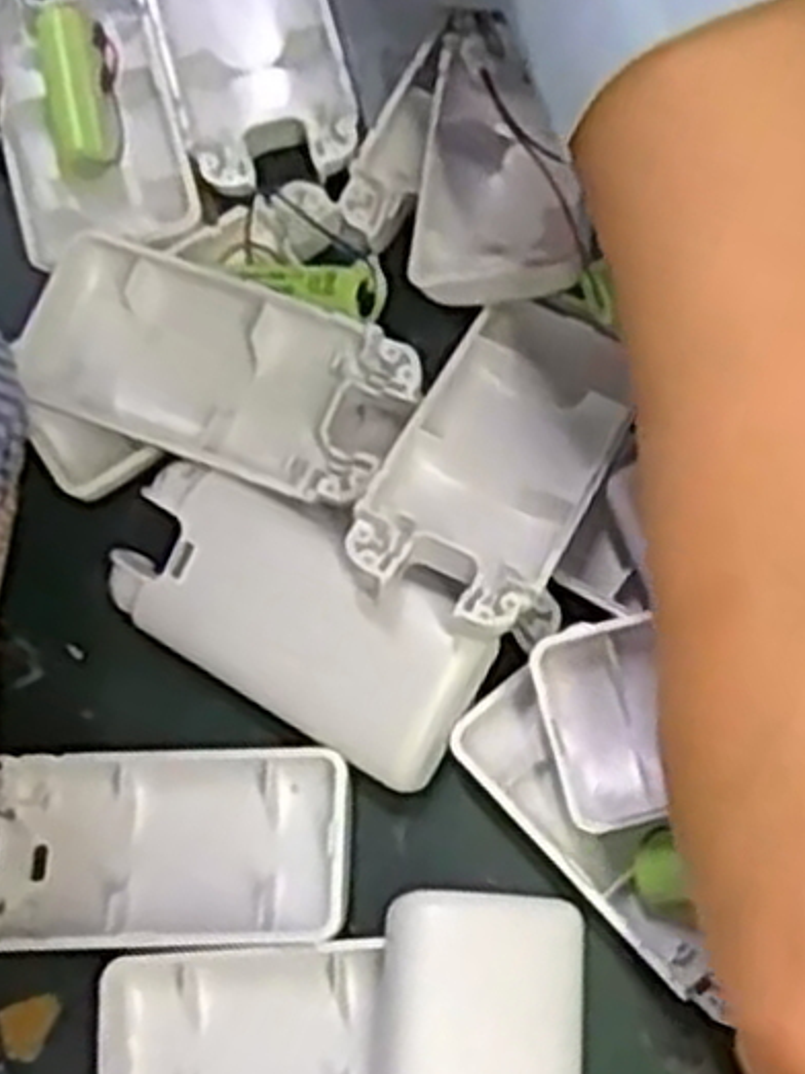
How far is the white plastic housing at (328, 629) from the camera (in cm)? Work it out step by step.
Endpoints: (142, 490), (473, 701)
True size ≈ 9.2 cm
Size in the image = √((473 − 142)² + (701 − 490)²) = 393 px
Focal length ≈ 1520 px
Depth = focal length × true size ÷ size in the image = 1520 × 9.2 ÷ 393 = 35.6 cm
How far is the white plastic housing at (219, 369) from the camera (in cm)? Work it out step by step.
Endpoints: (36, 304), (399, 432)
True size ≈ 9.3 cm
Size in the image = √((399 − 36)² + (432 − 304)²) = 385 px
Depth = focal length × true size ÷ size in the image = 1520 × 9.3 ÷ 385 = 36.7 cm
